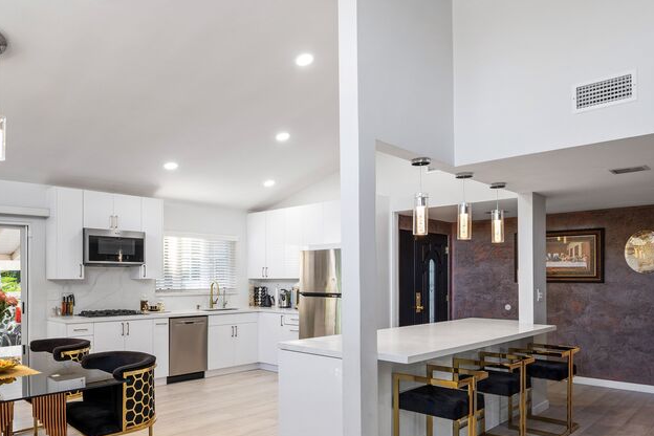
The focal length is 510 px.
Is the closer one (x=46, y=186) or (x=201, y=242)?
(x=46, y=186)

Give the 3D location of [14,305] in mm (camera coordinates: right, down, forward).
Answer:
(-3321, 922, 5007)

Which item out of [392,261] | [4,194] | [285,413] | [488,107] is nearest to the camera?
[285,413]

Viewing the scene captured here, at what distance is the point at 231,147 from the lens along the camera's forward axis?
5652 millimetres

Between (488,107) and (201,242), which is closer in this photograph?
(488,107)

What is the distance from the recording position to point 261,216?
7.36 meters

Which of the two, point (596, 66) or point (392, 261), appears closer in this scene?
point (596, 66)

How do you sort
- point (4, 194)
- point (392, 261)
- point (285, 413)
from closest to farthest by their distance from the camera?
1. point (285, 413)
2. point (4, 194)
3. point (392, 261)

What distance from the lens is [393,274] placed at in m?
6.06

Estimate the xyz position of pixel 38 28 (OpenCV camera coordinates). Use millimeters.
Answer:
(-1882, -1218, 3277)

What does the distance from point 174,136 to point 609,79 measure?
12.1 feet

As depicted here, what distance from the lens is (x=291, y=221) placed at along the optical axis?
694cm

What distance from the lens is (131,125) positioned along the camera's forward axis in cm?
476

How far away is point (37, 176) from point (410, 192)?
13.7 ft

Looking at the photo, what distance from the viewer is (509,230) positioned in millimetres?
7092

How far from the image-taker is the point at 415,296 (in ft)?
21.3

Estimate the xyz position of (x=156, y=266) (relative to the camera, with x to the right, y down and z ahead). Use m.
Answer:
(-2.14, 0.61, 6.15)

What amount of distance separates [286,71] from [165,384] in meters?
3.76

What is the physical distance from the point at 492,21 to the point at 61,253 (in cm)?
461

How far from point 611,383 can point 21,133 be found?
681 centimetres

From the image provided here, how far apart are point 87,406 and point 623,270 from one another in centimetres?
590

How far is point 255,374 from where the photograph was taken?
21.2ft

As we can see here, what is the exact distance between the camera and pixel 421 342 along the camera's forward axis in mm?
3431
